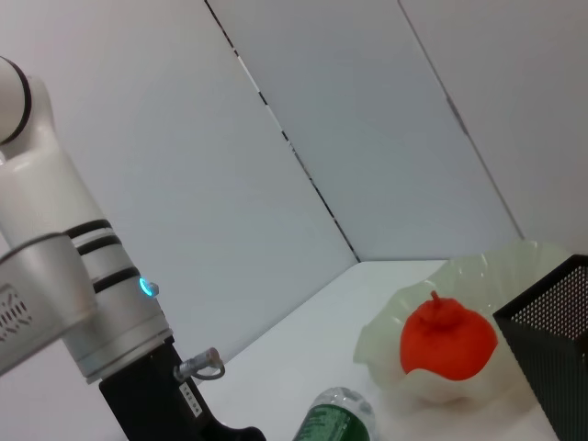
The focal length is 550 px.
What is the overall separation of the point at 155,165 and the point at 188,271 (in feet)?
0.58

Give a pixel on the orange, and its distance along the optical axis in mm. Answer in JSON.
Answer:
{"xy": [447, 343], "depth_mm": 477}

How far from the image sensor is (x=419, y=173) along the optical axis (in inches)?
28.72

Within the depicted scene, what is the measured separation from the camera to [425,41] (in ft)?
1.95

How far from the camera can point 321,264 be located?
994 mm

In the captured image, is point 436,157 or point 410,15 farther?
point 436,157

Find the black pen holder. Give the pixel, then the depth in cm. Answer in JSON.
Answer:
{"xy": [551, 359], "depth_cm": 30.8}

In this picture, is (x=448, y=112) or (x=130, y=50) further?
(x=130, y=50)

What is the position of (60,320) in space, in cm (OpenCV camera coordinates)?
(-13.7, 5.6, 31.9)

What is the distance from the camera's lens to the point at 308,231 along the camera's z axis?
3.237 ft

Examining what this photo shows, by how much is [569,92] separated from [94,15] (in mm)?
684

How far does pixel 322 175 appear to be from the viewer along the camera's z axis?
0.95 metres

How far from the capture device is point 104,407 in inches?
33.01

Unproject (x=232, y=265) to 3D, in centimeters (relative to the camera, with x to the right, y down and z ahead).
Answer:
(-11.3, 7.4, 92.9)

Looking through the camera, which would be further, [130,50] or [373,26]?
[130,50]

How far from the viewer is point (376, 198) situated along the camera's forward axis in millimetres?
855

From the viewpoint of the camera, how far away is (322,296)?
94.9cm

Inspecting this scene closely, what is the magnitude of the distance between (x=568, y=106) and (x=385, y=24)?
22.7 centimetres

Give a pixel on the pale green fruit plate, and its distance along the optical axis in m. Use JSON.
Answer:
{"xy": [386, 344], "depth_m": 0.567}

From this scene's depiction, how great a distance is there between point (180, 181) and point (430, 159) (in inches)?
16.09

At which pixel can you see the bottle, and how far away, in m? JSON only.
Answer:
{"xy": [335, 424], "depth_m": 0.442}
